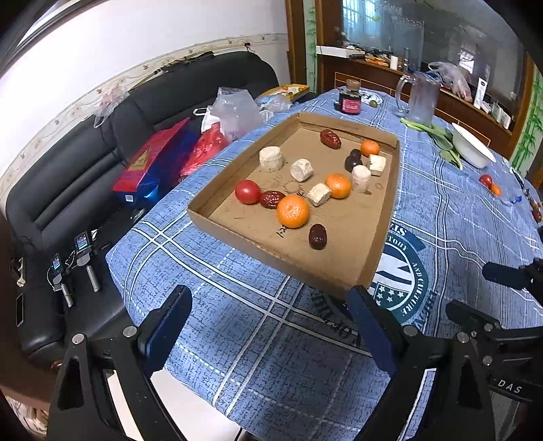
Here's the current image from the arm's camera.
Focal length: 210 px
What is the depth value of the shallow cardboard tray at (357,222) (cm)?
Roughly 23.3 centimeters
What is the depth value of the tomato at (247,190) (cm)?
Roughly 24.5 centimeters
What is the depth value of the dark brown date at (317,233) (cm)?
Roughly 20.9 centimeters
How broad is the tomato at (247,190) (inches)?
Roughly 1.2 inches
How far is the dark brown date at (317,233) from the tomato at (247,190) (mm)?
Roughly 98 millimeters
